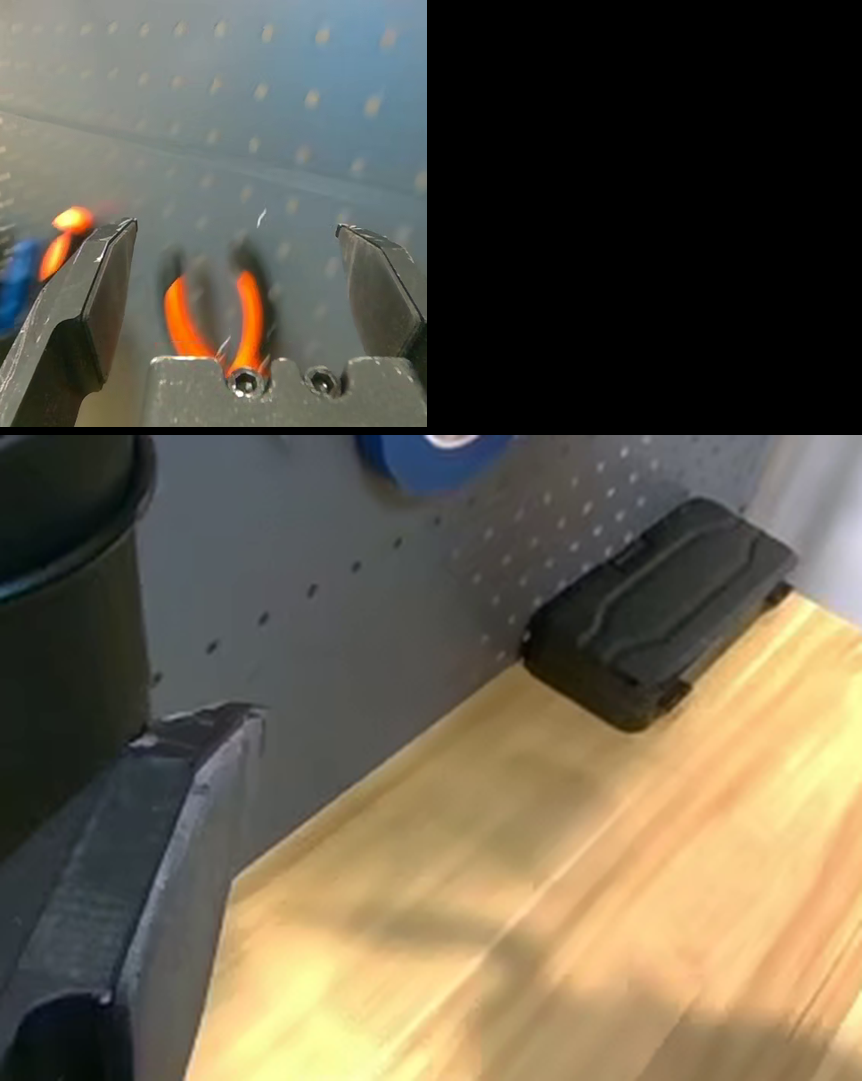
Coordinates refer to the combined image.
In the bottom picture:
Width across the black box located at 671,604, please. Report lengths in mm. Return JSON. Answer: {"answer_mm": 85}
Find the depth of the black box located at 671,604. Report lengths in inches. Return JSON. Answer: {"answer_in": 26.6}
